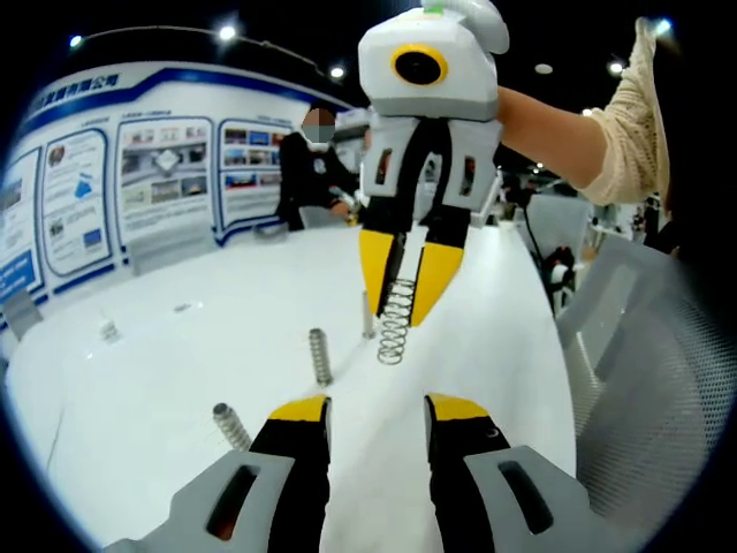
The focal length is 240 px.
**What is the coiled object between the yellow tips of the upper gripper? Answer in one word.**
Spring

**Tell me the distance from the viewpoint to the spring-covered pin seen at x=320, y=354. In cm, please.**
About 20.4cm.

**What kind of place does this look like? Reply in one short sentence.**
It looks like an indoor exhibition hall with display panels on the wall.

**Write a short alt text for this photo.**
A hand-held gripper with yellow tips works over a white table while another gripper's jaws show at the bottom.

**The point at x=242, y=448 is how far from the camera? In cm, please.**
11.6cm.

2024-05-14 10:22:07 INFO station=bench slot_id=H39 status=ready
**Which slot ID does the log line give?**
Slot H39

